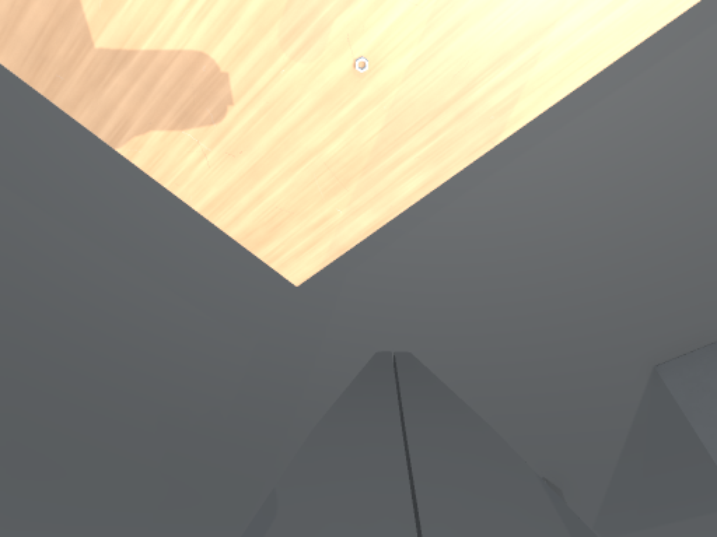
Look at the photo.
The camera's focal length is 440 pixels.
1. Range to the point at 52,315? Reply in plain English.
From the look of it, the point at 52,315 is 1.41 m from the camera.
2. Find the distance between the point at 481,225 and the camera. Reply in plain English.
Seen from the camera, the point at 481,225 lies at a depth of 1.18 m.
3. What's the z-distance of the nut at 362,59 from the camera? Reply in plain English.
The scene depth at the nut at 362,59 is 0.34 m.
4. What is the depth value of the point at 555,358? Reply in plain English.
The photo places the point at 555,358 at a depth of 1.55 m.
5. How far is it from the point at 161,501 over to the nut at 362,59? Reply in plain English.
A straight line from the point at 161,501 to the nut at 362,59 would be 2.65 m long.
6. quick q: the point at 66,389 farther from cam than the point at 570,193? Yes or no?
yes
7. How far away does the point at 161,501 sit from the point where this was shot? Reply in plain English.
Along the camera's viewing axis, the point at 161,501 is 2.33 m out.
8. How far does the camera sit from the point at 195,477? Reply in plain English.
From the look of it, the point at 195,477 is 2.15 m from the camera.
